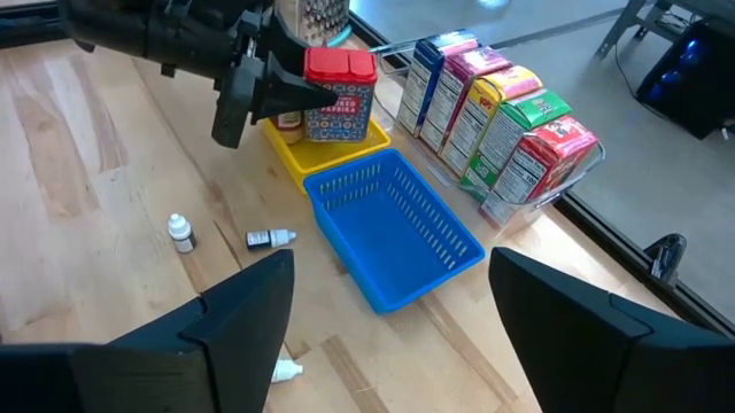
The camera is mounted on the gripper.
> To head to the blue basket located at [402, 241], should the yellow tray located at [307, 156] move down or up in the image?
Down
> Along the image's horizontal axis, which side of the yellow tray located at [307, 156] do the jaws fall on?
Right
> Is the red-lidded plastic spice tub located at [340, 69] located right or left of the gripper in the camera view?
Left
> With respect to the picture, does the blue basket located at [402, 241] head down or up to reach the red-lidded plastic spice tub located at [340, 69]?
Up
